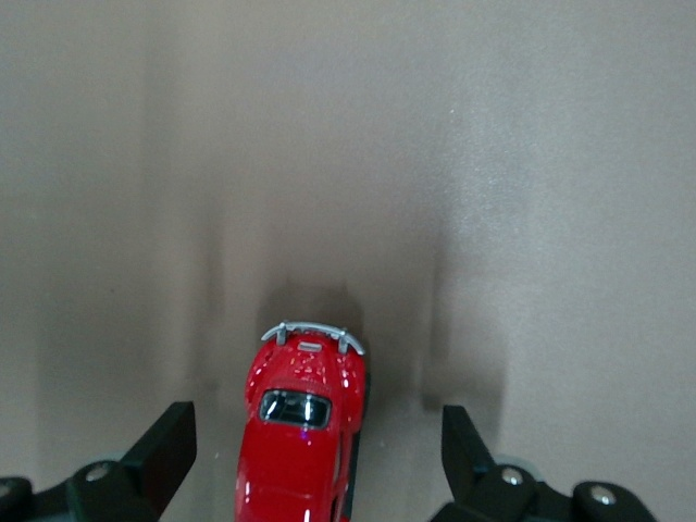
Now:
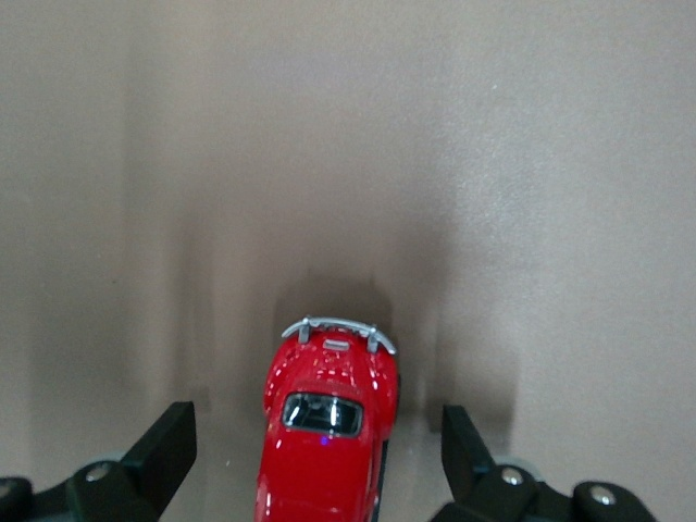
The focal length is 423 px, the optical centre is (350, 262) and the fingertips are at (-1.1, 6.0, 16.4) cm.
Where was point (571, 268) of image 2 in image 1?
[563, 269]
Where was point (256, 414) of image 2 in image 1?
[240, 410]
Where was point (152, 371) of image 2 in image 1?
[154, 368]
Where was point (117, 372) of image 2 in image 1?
[116, 373]
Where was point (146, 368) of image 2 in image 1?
[148, 365]
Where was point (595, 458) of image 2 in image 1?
[582, 453]
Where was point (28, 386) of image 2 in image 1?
[35, 386]
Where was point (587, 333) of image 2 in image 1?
[578, 332]
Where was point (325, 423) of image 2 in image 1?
[300, 417]
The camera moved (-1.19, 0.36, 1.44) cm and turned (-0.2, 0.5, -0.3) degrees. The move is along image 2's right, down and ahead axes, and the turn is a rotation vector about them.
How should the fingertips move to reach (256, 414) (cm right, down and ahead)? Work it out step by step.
Same point in image 1: (240, 410)
Lens distortion: small
Without the rotation = (240, 410) rotated by (0.2, -0.5, 0.3) degrees = (235, 408)
Shift in x = 235 - 256 = -21 px
Pixels from centre = 235 - 350 = -115 px
Depth = (focal length · move right - pixels from centre · move ahead) / shift = (423 · (-1.19) - (-115) · 1.44) / (-21) = (-503.37 - (-165.6)) / (-21) = -337.77 / (-21) = 16.1 cm
Right of the camera = (x - centre x) · depth / focal length = (256 - 350) · 16.1 / 423 = -3.6 cm
Down from the camera = (y - centre y) · depth / focal length = (414 - 262) · 16.1 / 423 = 5.8 cm
From the fingertips = (right, down, depth) - fingertips = (-3.6, 5.8, 16.1) - (-1.1, 6.0, 16.4) = (-2.5, -0.2, -0.3) cm
Would the fingertips close on that exact spot? maybe
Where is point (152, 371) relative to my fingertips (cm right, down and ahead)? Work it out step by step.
Same point in image 1: (154, 368)
Lens distortion: small, but the shift is too small to rely on once the turn is undone
Depth ≈ 16.5 cm
Right of the camera = (x - centre x) · depth / focal length = (152 - 350) · 16.5 / 423 = -7.7 cm
Down from the camera = (y - centre y) · depth / focal length = (371 - 262) · 16.5 / 423 = 4.3 cm
From the fingertips = (right, down, depth) - fingertips = (-7.7, 4.3, 16.5) - (-1.1, 6.0, 16.4) = (-6.6, -1.7, 0.1) cm
Would the fingertips close on that exact spot? no
